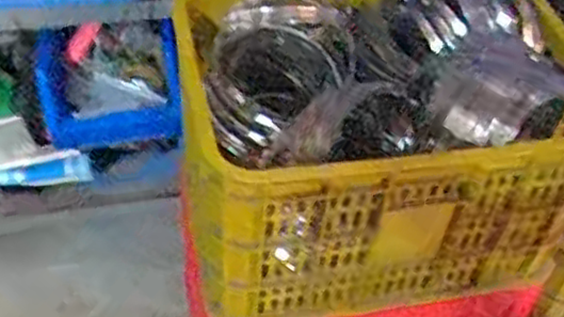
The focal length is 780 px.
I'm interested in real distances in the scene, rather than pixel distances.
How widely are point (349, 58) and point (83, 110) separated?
46.4 centimetres

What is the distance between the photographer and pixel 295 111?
43.57 inches

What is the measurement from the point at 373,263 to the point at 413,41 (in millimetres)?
294

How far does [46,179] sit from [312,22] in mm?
581

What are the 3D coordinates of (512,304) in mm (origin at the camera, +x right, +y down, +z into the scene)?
(379, 240, 1271)

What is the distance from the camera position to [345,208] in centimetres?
90.8

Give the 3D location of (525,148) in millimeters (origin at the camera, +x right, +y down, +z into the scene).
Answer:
(288, -11, 907)

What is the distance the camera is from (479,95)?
957 mm

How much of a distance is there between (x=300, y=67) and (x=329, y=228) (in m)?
0.239

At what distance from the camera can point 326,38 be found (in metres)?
1.021

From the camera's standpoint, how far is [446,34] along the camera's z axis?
0.998 m

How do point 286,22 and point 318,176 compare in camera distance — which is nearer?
point 318,176

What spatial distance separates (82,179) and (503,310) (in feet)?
2.437

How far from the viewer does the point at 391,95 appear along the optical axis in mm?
1002

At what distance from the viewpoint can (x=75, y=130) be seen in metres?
1.282

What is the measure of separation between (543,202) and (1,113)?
877 mm

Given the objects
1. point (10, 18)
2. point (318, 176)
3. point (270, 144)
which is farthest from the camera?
point (10, 18)

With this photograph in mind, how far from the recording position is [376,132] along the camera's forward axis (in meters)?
1.029

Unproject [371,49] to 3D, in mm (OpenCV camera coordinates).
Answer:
(118, -144, 1019)

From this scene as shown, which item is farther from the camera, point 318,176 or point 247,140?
point 247,140

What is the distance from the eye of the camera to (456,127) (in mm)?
984

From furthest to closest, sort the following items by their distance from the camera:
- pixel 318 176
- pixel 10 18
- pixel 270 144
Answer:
pixel 10 18, pixel 270 144, pixel 318 176
